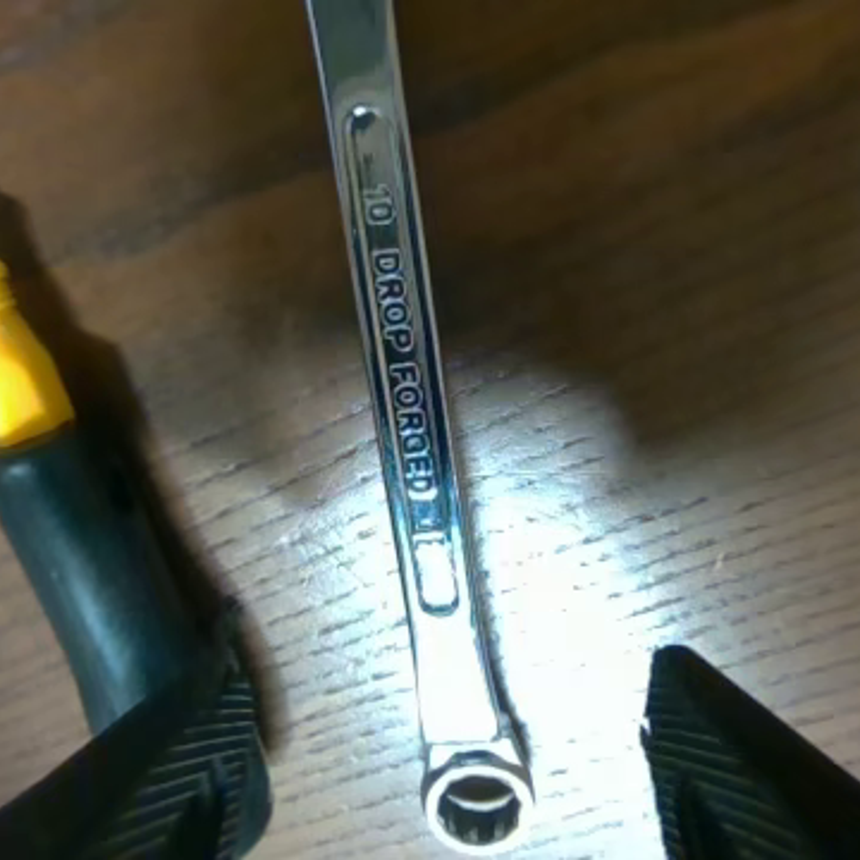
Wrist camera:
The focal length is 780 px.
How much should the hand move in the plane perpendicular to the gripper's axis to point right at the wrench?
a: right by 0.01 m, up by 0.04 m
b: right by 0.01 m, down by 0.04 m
b

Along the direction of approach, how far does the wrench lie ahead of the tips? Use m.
0.02 m

